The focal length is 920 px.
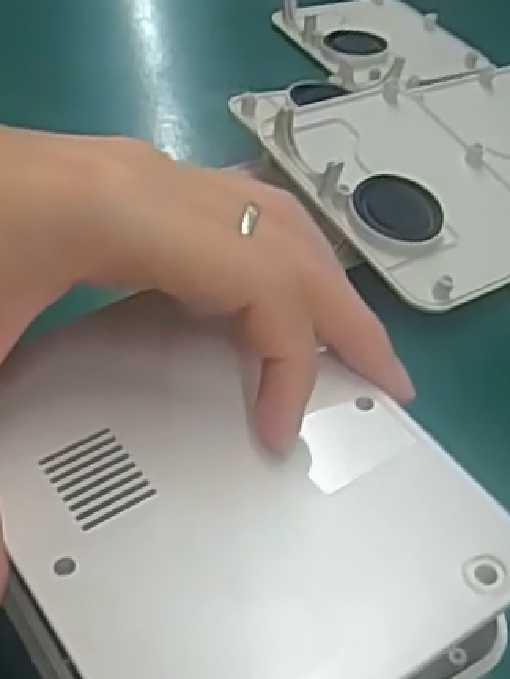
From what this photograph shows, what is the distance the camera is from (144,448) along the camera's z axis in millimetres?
217

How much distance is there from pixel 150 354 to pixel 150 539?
0.055 m

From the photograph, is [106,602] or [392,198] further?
[392,198]

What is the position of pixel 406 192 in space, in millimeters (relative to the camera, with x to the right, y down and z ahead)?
(66, -63, 399)

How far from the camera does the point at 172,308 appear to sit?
0.817 ft

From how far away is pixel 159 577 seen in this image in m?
0.195

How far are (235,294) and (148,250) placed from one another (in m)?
0.021

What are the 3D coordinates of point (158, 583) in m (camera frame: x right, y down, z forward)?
(-0.021, 0.052, 0.193)

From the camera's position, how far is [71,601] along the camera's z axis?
7.49 inches

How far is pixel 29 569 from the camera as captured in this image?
194 mm

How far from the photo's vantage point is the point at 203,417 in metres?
0.223

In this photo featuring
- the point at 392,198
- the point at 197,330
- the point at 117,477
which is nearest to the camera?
the point at 117,477

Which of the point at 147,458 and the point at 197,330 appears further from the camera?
the point at 197,330

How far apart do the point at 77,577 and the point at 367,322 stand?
0.092 metres

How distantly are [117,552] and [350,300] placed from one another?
0.268ft

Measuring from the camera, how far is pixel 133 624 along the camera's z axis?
187 millimetres

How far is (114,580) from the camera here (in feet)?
0.636

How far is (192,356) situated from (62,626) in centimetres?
7.8

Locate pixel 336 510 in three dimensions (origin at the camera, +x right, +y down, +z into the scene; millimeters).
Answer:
(18, 39, 205)

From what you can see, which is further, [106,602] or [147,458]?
[147,458]

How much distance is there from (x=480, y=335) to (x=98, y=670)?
0.229m

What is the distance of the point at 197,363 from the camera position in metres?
0.234

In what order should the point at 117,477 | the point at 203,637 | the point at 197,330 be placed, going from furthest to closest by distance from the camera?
1. the point at 197,330
2. the point at 117,477
3. the point at 203,637
